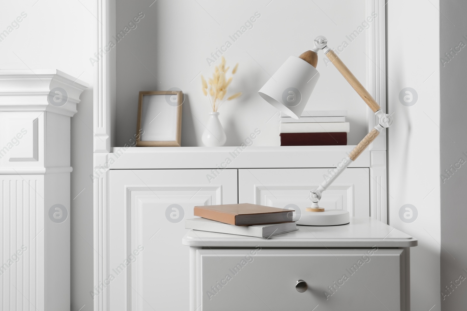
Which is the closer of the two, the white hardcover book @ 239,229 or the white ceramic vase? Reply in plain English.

The white hardcover book, it seems.

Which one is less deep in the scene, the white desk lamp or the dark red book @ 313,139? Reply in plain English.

The white desk lamp is the nearer one.

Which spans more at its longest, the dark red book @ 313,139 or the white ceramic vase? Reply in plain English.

It's the dark red book.

